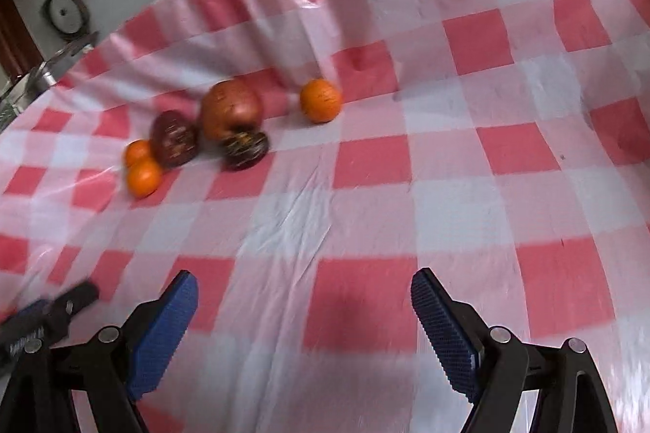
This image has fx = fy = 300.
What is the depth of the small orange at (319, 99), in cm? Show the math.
Real span ≈ 4.0 cm
Opposite edges: (305, 85), (336, 116)
Apparent span = √((336 − 305)² + (116 − 85)²) = 44 px
Depth = focal length × real span / apparent span = 300 × 4.0 / 44 = 27.3 cm
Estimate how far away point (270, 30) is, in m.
0.244
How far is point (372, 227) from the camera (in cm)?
17.4
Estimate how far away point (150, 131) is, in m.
0.299
